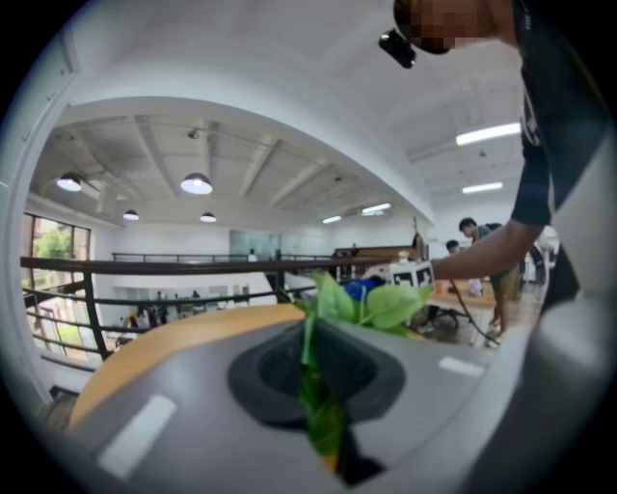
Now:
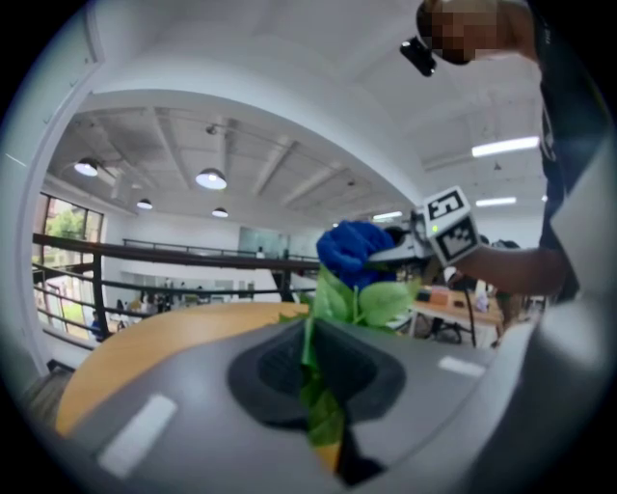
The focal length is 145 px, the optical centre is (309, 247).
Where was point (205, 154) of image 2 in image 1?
[189, 159]
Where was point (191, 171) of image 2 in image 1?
[175, 177]
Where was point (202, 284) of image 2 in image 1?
[197, 291]
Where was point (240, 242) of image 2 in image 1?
[231, 246]
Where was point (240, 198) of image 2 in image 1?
[227, 201]
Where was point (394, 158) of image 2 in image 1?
[379, 151]
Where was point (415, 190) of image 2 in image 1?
[401, 181]
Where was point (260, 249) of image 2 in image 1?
[252, 251]
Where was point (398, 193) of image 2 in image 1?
[385, 185]
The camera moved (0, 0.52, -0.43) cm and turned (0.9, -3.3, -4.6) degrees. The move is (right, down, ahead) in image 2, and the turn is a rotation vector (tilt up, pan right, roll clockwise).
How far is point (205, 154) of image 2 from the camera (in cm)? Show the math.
Match in image 1: (189, 159)
Lens distortion: too large to triangulate
Depth by eye ~ 317.2 cm
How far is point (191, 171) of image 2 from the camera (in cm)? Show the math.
Match in image 1: (175, 177)
Lens distortion: too large to triangulate
Depth by eye ~ 380.0 cm
